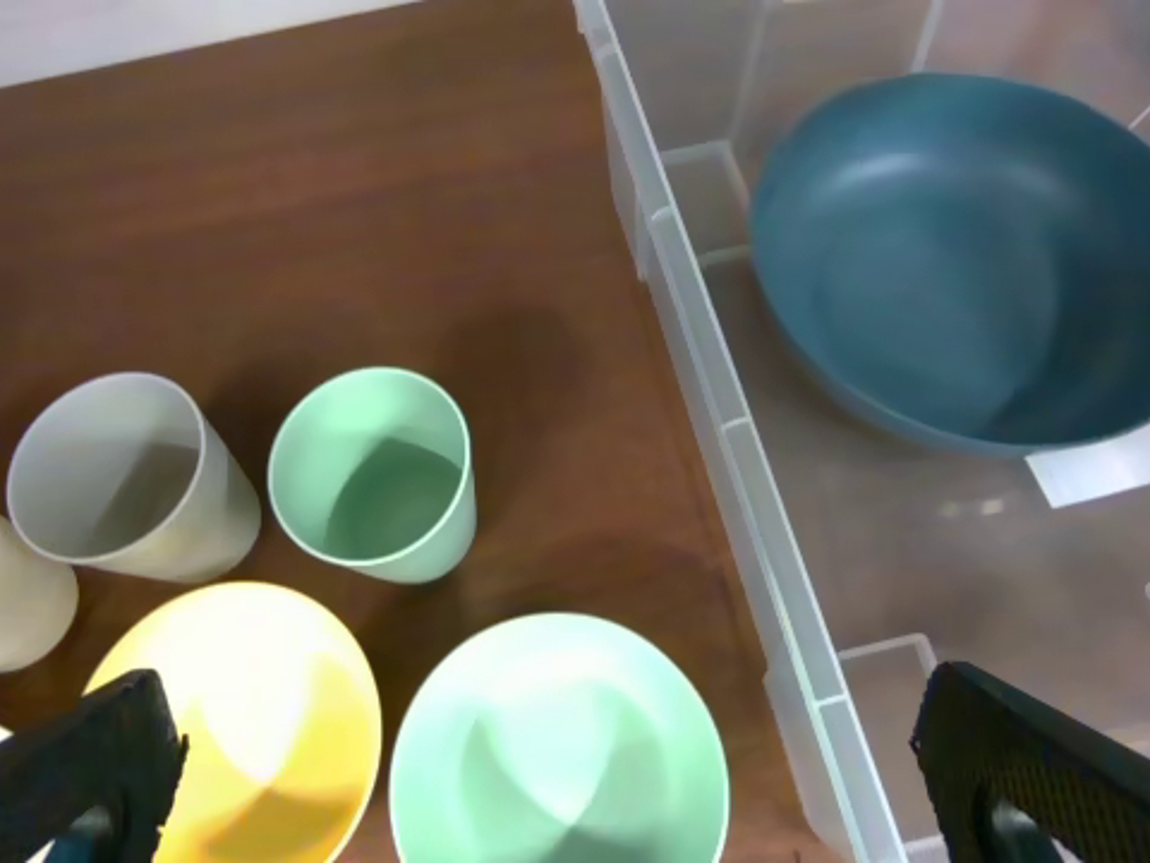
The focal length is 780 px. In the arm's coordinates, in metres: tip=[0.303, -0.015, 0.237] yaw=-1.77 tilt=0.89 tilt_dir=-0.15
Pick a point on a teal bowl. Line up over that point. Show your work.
Teal bowl: pixel (561, 768)
Spot straight below the gripper: (592, 768)
Error right in the image ≈ -0.012 m
Error up in the image ≈ 0.000 m
Image right, in the arm's axes = (cos(yaw), sin(yaw)) = (cos(-1.77), sin(-1.77)) = (-0.198, -0.980)
Image up, in the arm's axes = (-sin(yaw), cos(yaw)) = (0.980, -0.198)
Move = error right × image right + error up × image up = -0.012 × (-0.198, -0.980) + 0.000 × (0.980, -0.198) = (0.002, 0.012) m
Target = tip + move = (0.303, -0.015) + (0.002, 0.012) = (0.305, -0.003) m
Distance to move = √(0.002² + 0.012²) = 0.012 m
Lined up before the move (within 0.02 m)? 0.012 < 0.02, so yes
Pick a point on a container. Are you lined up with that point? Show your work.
Container: pixel (918, 564)
Spot straight below the gripper: (592, 768)
Error right in the image ≈ 0.146 m
Error up in the image ≈ 0.084 m
Image right, in the arm's axes = (cos(yaw), sin(yaw)) = (cos(-1.77), sin(-1.77)) = (-0.198, -0.980)
Image up, in the arm's axes = (-sin(yaw), cos(yaw)) = (0.980, -0.198)
Move = error right × image right + error up × image up = 0.146 × (-0.198, -0.980) + 0.084 × (0.980, -0.198) = (0.053, -0.160) m
Target = tip + move = (0.303, -0.015) + (0.053, -0.160) = (0.356, -0.175) m
Distance to move = √(0.053² + (-0.160)²) = 0.169 m
Lined up (within 0.02 m)? 0.169 ≥ 0.02, so no
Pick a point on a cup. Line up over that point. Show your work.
Cup: pixel (370, 480)
Spot straight below the gripper: (592, 768)
Error right in the image ≈ -0.100 m
Error up in the image ≈ 0.123 m
Image right, in the arm's axes = (cos(yaw), sin(yaw)) = (cos(-1.77), sin(-1.77)) = (-0.198, -0.980)
Image up, in the arm's axes = (-sin(yaw), cos(yaw)) = (0.980, -0.198)
Move = error right × image right + error up × image up = -0.100 × (-0.198, -0.980) + 0.123 × (0.980, -0.198) = (0.140, 0.074) m
Target = tip + move = (0.303, -0.015) + (0.140, 0.074) = (0.443, 0.059) m
Distance to move = √(0.140² + 0.074²) = 0.158 m
Lined up before the move (within 0.02 m)? 0.158 ≥ 0.02, so no
